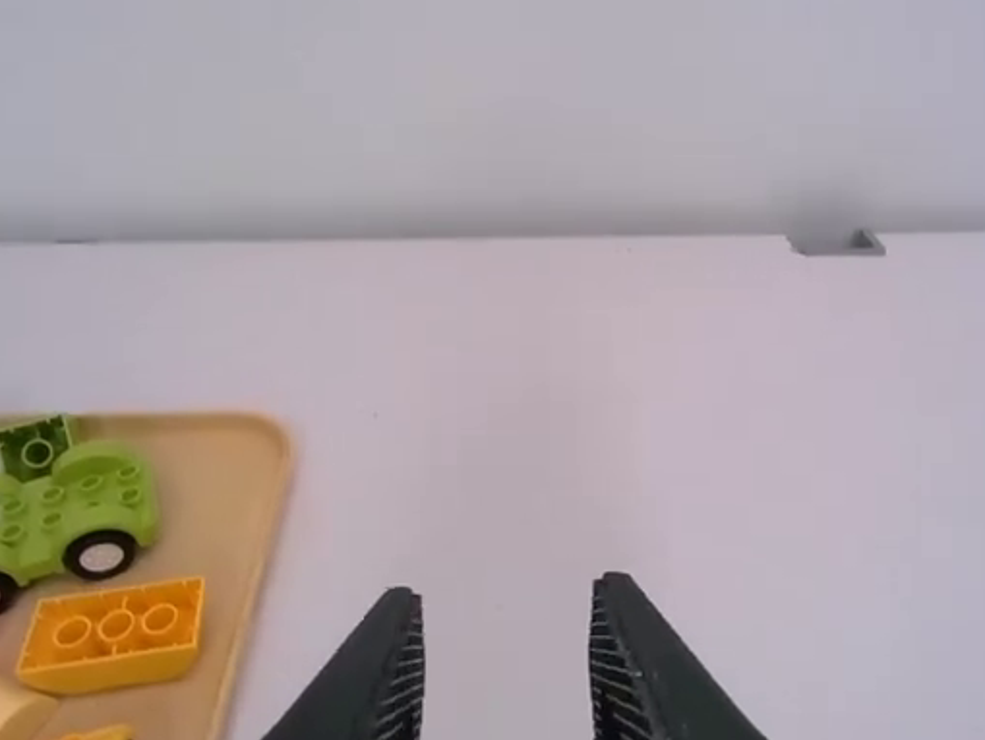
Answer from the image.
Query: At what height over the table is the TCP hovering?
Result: 203 mm
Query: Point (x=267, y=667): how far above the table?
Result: 0 mm
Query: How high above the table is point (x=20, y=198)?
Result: 26 mm
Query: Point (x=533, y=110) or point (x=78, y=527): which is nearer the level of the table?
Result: point (x=78, y=527)
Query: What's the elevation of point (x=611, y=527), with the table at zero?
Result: 0 mm
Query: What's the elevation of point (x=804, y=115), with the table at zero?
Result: 82 mm
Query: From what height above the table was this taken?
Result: 289 mm
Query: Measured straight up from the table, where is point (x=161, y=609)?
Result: 21 mm
